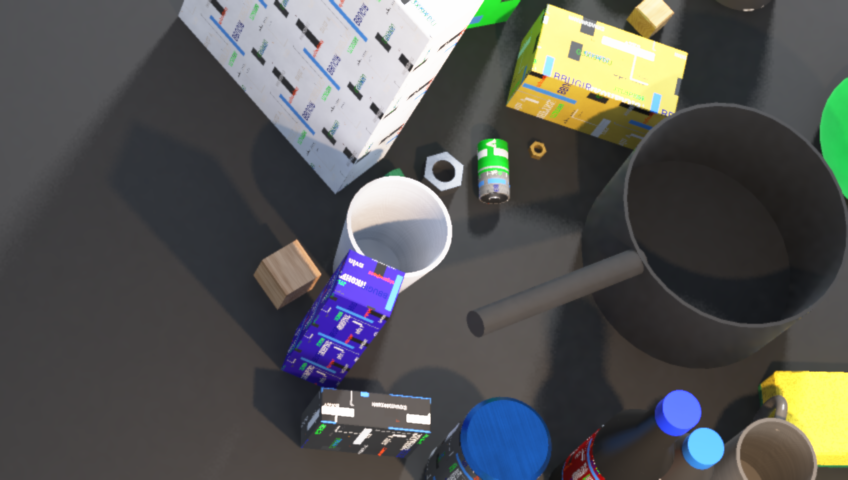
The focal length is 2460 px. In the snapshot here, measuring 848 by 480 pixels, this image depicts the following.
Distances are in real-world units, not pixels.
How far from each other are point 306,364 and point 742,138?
1.432ft

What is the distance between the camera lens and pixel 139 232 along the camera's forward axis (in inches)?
78.85

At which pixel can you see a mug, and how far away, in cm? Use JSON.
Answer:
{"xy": [768, 449], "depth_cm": 203.0}

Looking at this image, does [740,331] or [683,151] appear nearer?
[740,331]

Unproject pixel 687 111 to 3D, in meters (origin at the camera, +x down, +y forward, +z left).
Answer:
(-0.107, 2.049, -0.220)

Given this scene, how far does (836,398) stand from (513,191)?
32.5 centimetres

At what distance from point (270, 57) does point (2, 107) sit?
22.4cm

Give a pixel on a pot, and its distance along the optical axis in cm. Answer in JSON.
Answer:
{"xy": [705, 238], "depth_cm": 213.7}

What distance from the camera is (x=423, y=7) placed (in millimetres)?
1803

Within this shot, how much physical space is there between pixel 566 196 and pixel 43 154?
450mm

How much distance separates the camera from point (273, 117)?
2.063 metres

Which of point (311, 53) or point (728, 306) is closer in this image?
point (311, 53)

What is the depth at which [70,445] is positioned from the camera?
6.306ft

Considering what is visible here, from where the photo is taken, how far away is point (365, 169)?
2.070 meters

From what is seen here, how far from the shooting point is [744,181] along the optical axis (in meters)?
2.161

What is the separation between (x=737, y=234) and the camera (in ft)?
7.046

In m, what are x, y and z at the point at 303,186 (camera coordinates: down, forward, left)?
(-0.045, 2.057, 0.101)

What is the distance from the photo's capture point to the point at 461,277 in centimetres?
206.6

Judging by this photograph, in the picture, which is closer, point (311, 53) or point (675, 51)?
point (311, 53)
